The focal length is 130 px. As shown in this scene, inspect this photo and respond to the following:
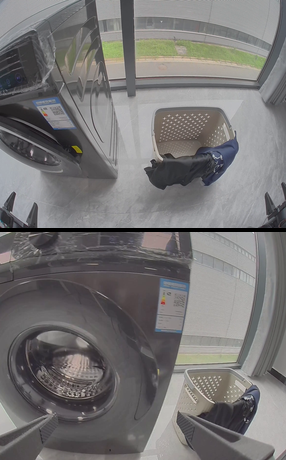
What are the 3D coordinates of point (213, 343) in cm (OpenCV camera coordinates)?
(79.1, -3.2, 138.6)

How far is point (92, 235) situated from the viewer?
171 millimetres

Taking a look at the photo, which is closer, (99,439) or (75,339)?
(75,339)

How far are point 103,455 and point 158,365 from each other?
1.742 feet

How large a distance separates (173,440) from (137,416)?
47.7 cm

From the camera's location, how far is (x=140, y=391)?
28.1 centimetres

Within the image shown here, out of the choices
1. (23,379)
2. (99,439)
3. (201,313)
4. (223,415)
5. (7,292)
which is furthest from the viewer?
(201,313)

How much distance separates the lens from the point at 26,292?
154mm

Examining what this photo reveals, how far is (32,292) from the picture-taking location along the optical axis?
158mm

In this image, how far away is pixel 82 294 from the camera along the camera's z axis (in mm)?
180

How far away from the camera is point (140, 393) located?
284 millimetres

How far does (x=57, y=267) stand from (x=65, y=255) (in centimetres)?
2.9

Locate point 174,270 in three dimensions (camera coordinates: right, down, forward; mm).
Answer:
(68, -149, 233)

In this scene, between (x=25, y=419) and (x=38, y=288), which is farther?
(x=25, y=419)

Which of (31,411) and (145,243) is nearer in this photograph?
(145,243)

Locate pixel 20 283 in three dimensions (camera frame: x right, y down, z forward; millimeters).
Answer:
(-203, -114, 141)

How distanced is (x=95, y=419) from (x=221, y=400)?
2.624 ft

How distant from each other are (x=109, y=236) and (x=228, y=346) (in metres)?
1.717

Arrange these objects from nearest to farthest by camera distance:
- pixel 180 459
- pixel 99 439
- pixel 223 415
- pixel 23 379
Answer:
pixel 23 379, pixel 99 439, pixel 223 415, pixel 180 459

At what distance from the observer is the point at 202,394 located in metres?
0.475

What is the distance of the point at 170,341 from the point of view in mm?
291

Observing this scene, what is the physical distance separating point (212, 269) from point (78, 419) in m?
1.486

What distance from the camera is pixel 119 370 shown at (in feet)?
0.866
